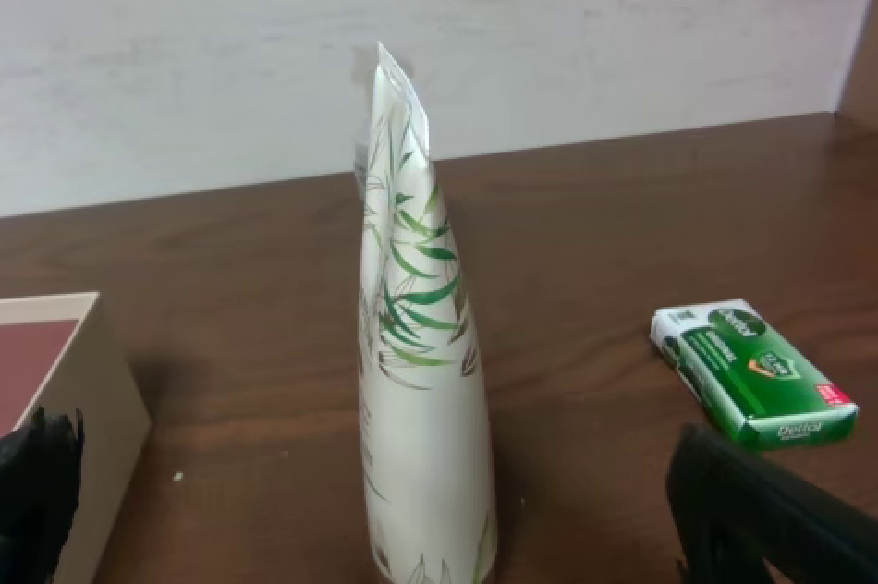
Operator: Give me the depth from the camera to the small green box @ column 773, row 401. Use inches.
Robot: 10.8 in
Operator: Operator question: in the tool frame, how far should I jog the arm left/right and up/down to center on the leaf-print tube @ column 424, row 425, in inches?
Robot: 0.6 in right, 2.0 in down
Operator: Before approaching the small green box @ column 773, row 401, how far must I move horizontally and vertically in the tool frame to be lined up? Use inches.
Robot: 7.3 in right, 4.2 in down
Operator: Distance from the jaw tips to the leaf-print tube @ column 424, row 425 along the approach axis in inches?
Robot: 2.7 in
